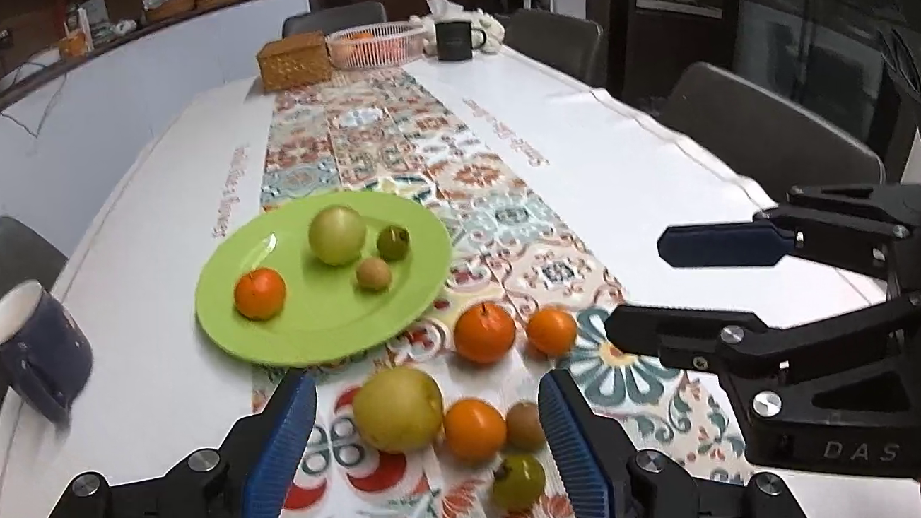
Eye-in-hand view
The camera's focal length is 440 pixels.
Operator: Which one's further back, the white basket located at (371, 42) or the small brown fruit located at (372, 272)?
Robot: white basket
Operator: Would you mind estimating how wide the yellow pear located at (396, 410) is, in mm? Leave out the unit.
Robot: 49
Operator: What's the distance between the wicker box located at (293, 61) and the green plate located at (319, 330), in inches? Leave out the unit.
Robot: 30.3
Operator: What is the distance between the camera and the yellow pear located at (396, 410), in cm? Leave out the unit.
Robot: 21.4
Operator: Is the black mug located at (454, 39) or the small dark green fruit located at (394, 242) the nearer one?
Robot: small dark green fruit
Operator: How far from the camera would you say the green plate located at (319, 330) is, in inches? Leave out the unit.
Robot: 12.3
